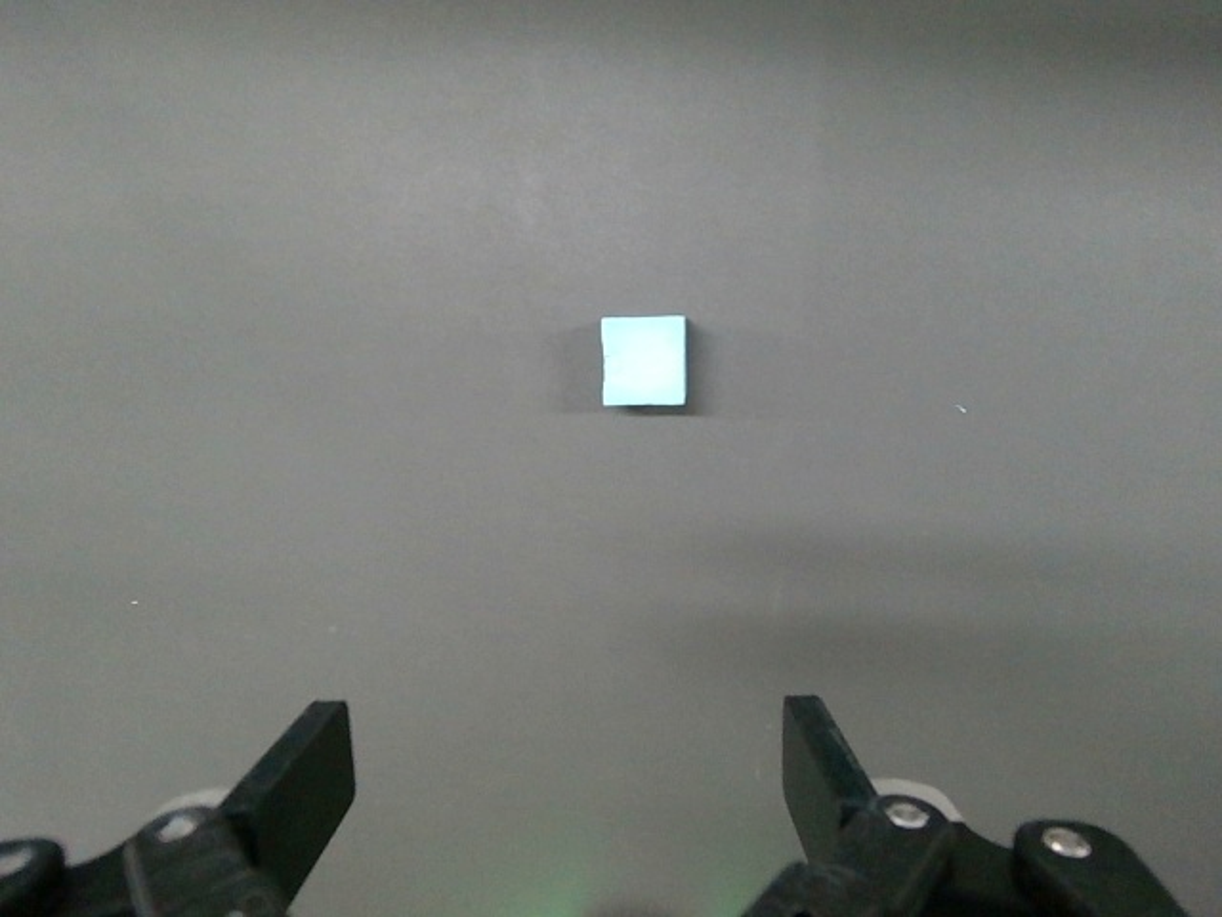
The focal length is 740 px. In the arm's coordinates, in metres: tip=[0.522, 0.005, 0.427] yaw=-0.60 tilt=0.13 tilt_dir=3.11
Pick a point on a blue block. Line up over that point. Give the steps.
Blue block: at (642, 348)
Where the gripper would land: (663, 459)
Gap right in the picture ≈ -0.012 m
Gap up in the picture ≈ 0.087 m
Picture right, in the arm's axes = (cos(yaw), sin(yaw)) = (cos(-0.60), sin(-0.60)) = (0.825, -0.565)
Picture up, in the arm's axes = (-sin(yaw), cos(yaw)) = (0.565, 0.825)
Move = gap right · picture right + gap up · picture up = -0.012 · (0.825, -0.565) + 0.087 · (0.565, 0.825) = (0.039, 0.079) m
New position = tip + move = (0.522, 0.005) + (0.039, 0.079) = (0.561, 0.084) m
Distance to move = √(0.039² + 0.079²) = 0.088 m
Lined up before the move (within 0.02 m)? 0.088 ≥ 0.02, so no
